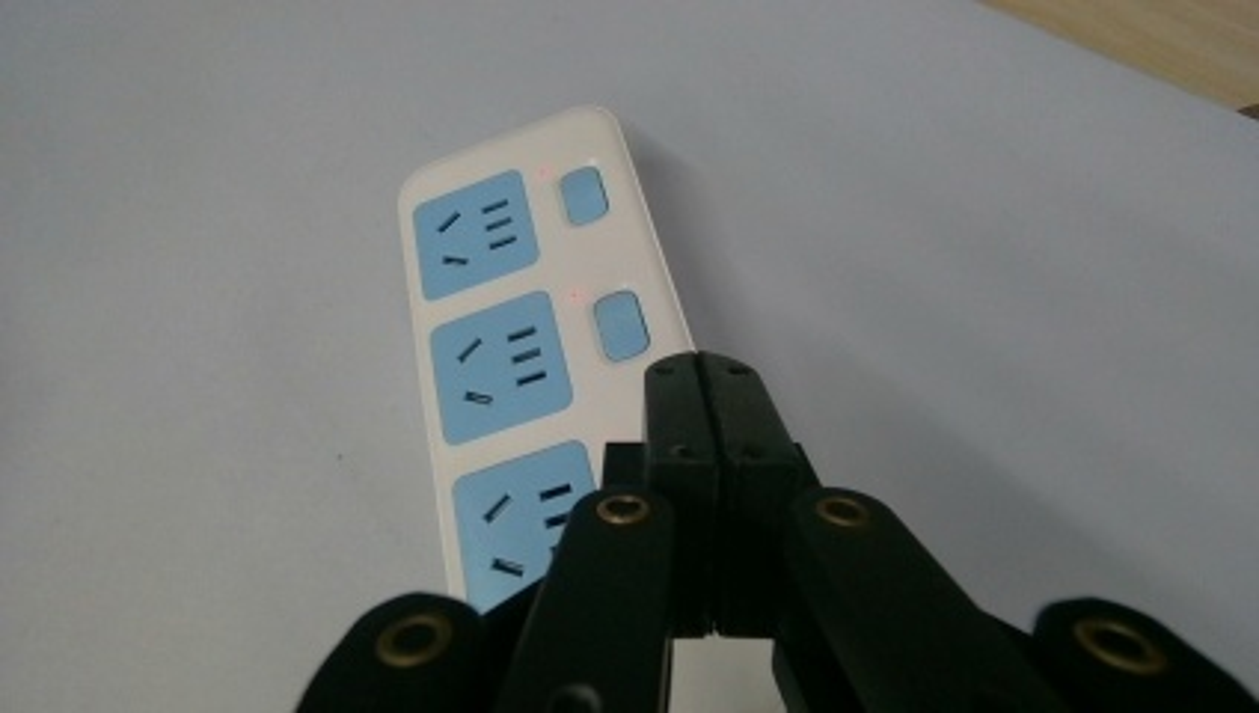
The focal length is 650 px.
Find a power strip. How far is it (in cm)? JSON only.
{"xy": [538, 286], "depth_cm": 16.9}
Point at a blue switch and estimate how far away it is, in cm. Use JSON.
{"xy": [619, 313], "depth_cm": 16.1}
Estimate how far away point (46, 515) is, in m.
0.216
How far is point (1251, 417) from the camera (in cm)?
14.5
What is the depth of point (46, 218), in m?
0.274
